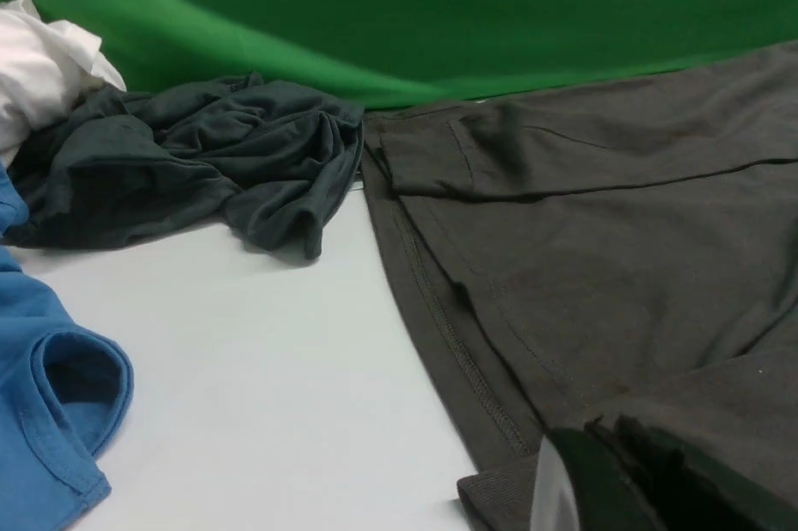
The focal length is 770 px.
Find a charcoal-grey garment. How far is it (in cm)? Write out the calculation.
Location: (236, 147)
Edge pixels: (18, 154), (357, 169)
Apparent span = sqrt((357 - 18)**2 + (169 - 154)**2) = 339 px
True span ~ 23.6 cm
Depth = focal length * true span / apparent span = 770 * 23.6 / 339 = 53.6 cm
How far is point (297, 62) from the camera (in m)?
0.611
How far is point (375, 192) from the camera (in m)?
0.539
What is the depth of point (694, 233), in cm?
45.3
